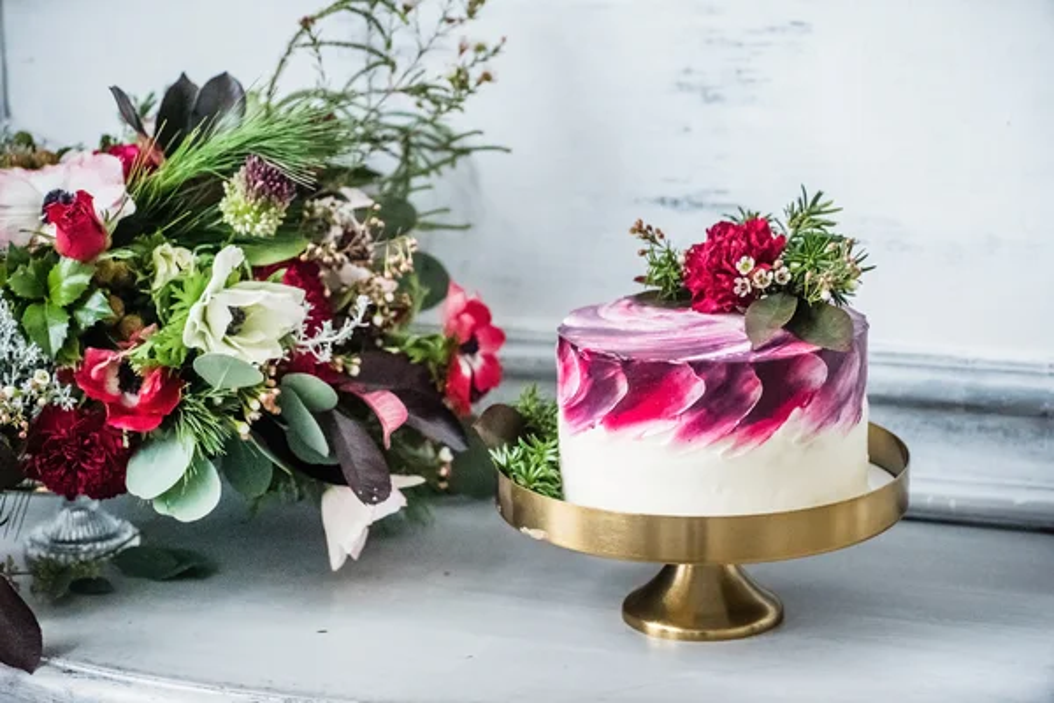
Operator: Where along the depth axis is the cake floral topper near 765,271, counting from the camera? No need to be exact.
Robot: About 134 centimeters from the camera.
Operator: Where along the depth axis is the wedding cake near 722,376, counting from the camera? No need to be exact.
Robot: About 129 centimeters from the camera.
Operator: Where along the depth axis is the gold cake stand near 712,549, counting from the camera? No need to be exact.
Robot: About 131 centimeters from the camera.
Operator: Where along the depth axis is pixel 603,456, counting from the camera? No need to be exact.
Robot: About 133 centimeters from the camera.
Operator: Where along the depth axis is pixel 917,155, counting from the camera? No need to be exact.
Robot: About 159 centimeters from the camera.
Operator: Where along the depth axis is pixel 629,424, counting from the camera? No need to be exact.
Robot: About 131 centimeters from the camera.
